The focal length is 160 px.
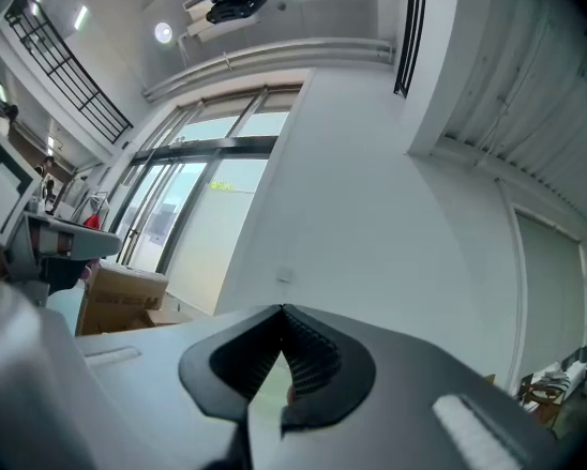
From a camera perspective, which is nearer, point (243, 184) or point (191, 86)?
point (243, 184)

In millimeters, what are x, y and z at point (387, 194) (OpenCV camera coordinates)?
(653, -274, 1025)

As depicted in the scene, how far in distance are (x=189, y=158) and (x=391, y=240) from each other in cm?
265.9

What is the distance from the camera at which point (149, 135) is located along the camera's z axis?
2.64 m

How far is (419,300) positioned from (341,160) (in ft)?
3.60

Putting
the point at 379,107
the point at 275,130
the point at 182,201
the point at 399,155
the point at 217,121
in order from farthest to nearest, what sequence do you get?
1. the point at 217,121
2. the point at 275,130
3. the point at 182,201
4. the point at 379,107
5. the point at 399,155

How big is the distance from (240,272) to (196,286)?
2.322 feet

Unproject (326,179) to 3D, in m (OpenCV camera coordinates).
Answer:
(0.242, -0.404, 1.133)

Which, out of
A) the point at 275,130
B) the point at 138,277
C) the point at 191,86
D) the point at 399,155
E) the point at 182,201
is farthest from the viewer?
the point at 191,86

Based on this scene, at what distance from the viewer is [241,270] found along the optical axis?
0.99m

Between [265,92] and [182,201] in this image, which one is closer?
[182,201]

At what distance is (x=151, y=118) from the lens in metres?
2.56

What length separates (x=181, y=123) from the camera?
2.56 meters

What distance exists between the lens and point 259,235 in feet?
3.47

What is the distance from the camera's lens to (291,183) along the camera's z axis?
1162mm

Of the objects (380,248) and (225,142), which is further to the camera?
(225,142)

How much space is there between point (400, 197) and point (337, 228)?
509mm

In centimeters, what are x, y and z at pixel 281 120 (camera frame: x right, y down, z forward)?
(-16.3, -168.5, 205.8)

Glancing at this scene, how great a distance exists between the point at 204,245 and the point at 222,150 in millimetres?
1273

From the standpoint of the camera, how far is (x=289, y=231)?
1.04m

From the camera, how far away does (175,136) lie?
8.041 feet

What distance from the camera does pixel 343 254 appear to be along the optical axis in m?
0.94

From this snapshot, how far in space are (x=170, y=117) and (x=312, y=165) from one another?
4528 millimetres
